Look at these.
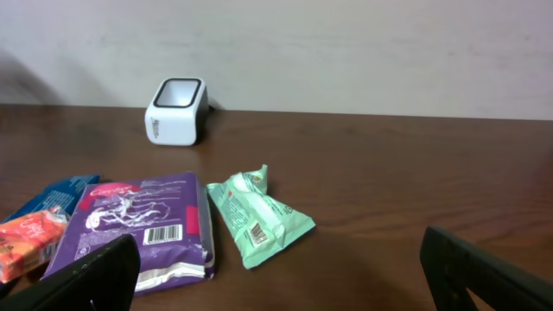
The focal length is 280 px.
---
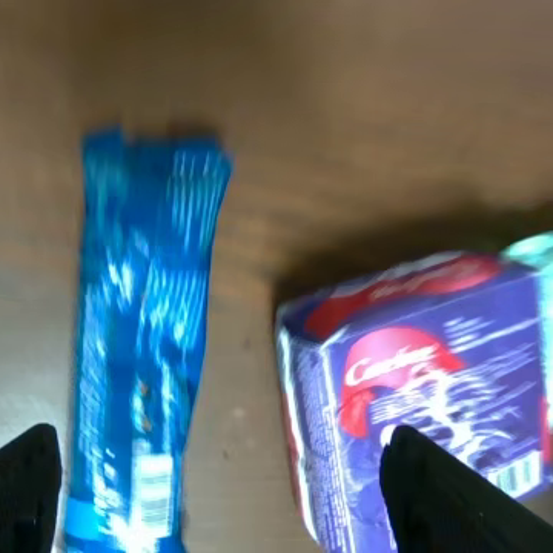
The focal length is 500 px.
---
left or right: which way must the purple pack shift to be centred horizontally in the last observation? Left
